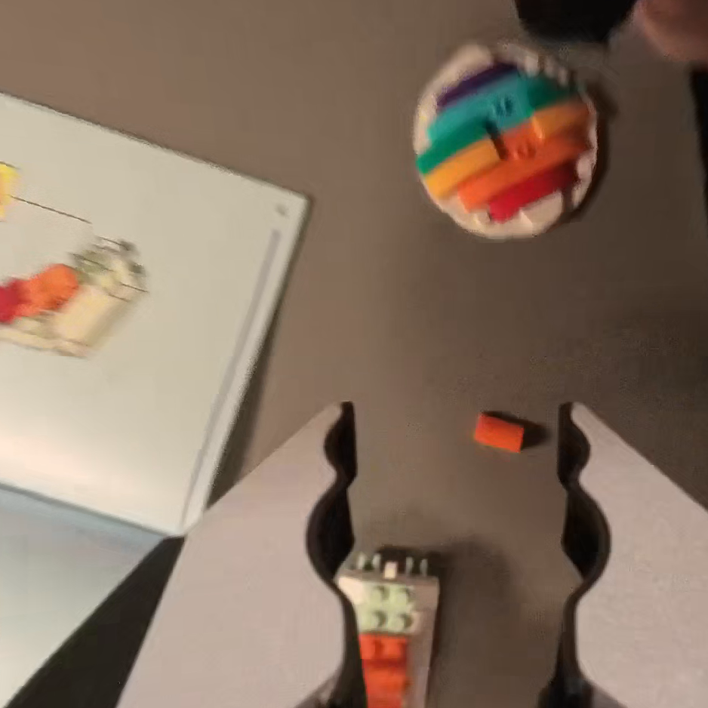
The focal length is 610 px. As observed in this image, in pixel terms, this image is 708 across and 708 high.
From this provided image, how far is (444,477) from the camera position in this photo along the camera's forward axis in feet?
0.68

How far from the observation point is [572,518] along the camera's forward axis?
100 millimetres

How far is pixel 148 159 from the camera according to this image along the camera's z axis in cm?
24.0

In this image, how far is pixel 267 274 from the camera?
0.23 metres

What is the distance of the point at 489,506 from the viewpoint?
0.20 metres

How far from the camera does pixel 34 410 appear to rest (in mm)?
225

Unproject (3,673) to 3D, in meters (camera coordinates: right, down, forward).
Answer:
(-0.102, 0.098, 0.188)

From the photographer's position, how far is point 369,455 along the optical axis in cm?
21.2

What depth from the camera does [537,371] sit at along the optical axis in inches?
8.31

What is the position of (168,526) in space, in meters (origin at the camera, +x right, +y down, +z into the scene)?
(-0.060, 0.061, 0.213)

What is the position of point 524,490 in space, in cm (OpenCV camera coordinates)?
(6.1, 4.9, 20.3)

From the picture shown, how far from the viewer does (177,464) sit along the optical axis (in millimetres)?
216
